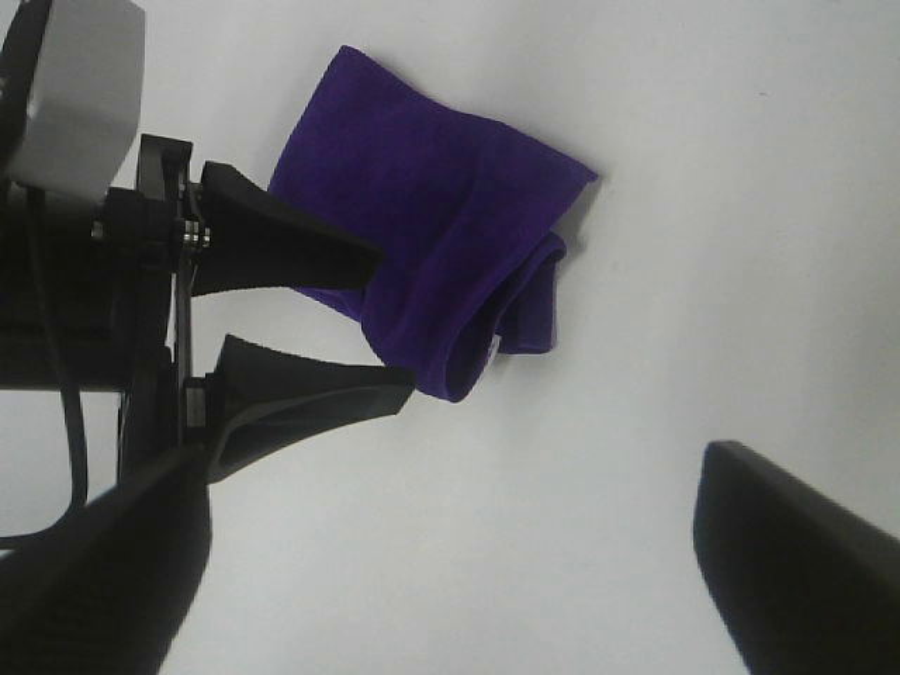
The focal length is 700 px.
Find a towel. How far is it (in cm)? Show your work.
Position in the image: (438, 239)
Opposite edges: (277, 165), (555, 303)
Apparent size = √((555 - 277)² + (303 - 165)²) = 310 px
True size ≈ 18.3 cm
Distance = focal length · true size / apparent size = 700 · 18.3 / 310 = 41.3 cm
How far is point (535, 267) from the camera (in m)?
0.364
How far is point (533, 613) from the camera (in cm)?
37.6
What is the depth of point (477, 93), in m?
0.397
